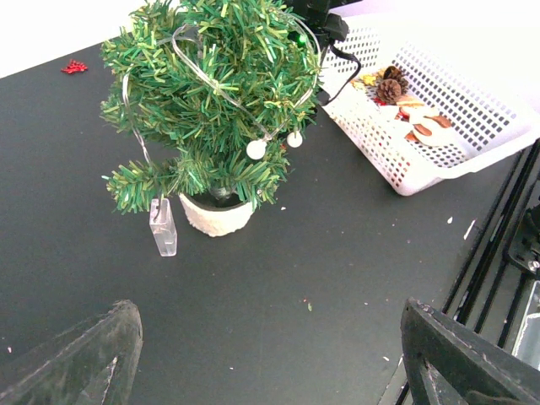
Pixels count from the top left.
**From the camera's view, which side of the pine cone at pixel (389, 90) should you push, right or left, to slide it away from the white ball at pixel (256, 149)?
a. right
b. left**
b. left

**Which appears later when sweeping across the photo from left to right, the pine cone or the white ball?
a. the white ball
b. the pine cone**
b. the pine cone

